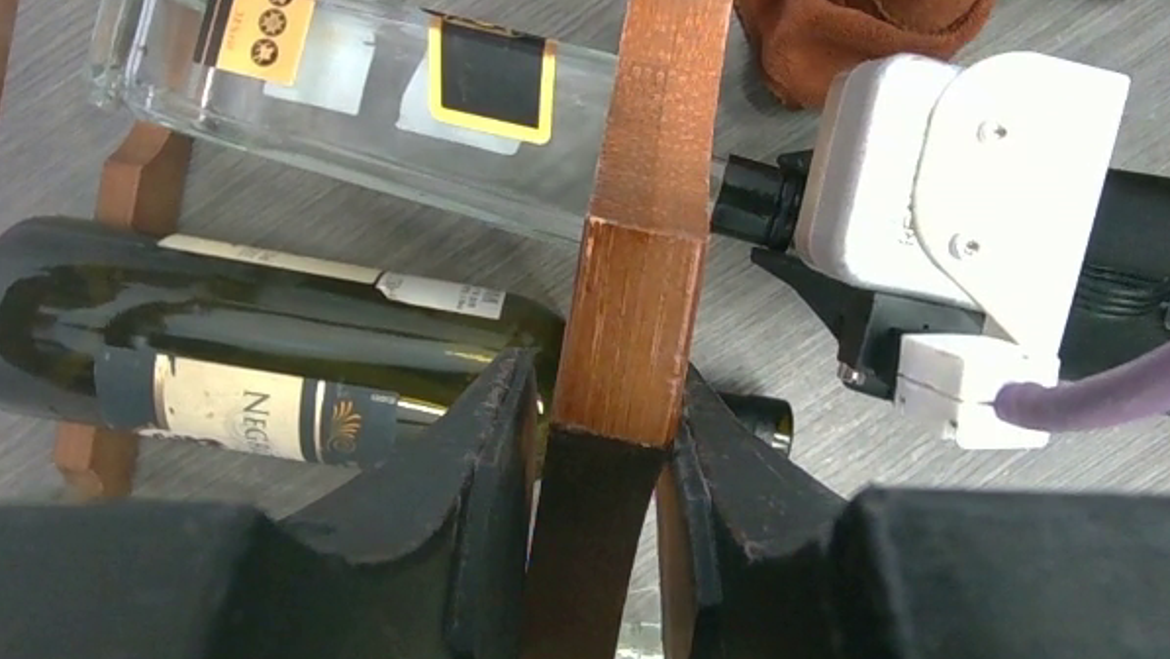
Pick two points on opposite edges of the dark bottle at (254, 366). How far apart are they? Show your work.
Real size ≈ 7.0 cm
Edge pixels: (241, 450), (274, 253)
Size in the image = √((274 − 241)² + (450 − 253)²) = 200 px
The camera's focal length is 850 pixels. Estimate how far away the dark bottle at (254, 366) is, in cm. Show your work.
Distance from the camera = focal length × real size / size in the image = 850 × 7.0 / 200 = 29.8 cm
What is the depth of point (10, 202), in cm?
37.5
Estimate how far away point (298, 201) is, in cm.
36.8
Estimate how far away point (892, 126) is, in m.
0.143
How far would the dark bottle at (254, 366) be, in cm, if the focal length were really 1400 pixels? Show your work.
Distance from the camera = focal length × real size / size in the image = 1400 × 7.0 / 200 = 49.0 cm
